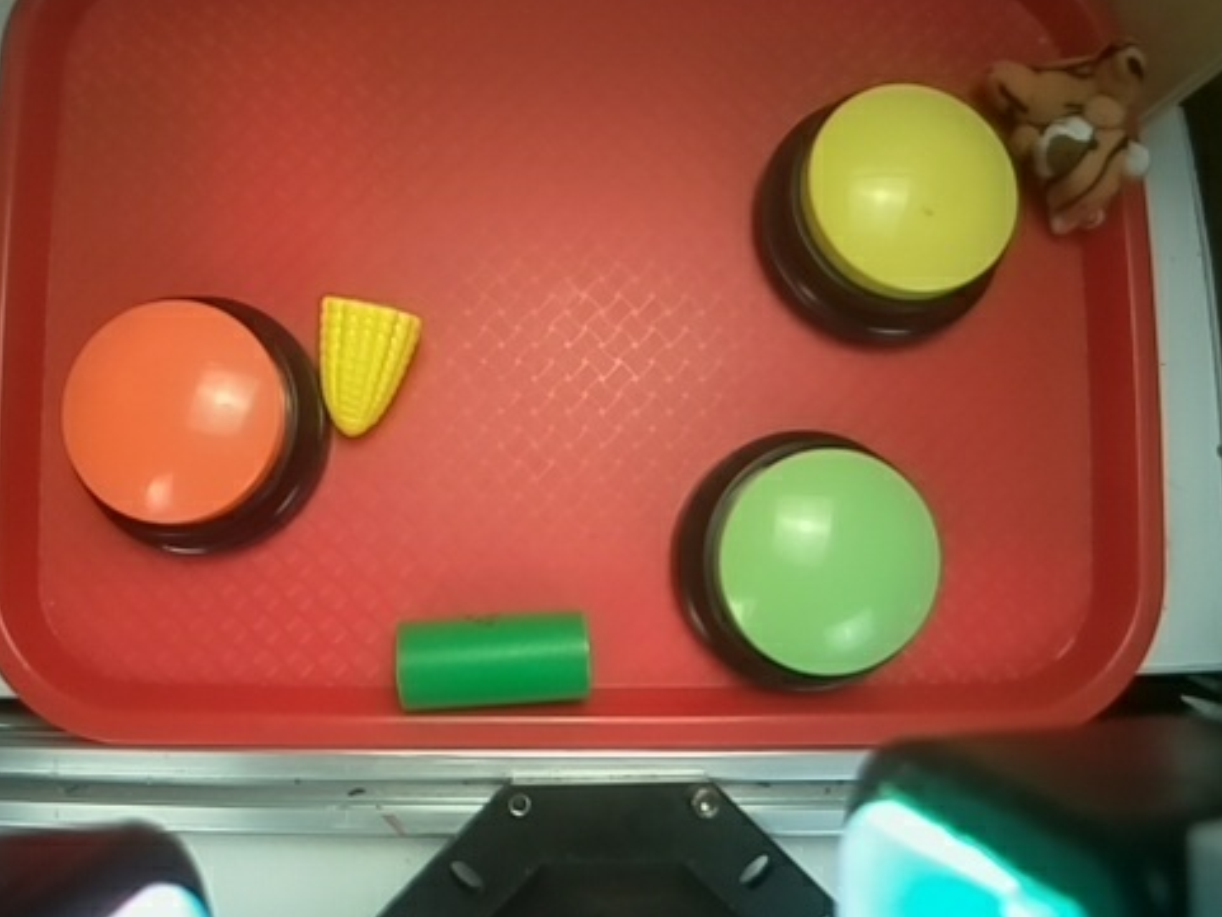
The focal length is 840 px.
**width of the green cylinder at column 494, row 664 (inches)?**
Something like 1.2 in.

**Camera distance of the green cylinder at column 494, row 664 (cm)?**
I'd say 27.2 cm.

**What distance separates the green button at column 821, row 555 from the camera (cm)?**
I'd say 26.6 cm.

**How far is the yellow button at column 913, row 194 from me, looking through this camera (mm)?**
Somewhere near 263 mm.

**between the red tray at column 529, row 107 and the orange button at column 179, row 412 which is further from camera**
It's the red tray.

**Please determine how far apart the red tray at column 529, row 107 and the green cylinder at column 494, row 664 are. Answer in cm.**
The distance is about 20.5 cm.

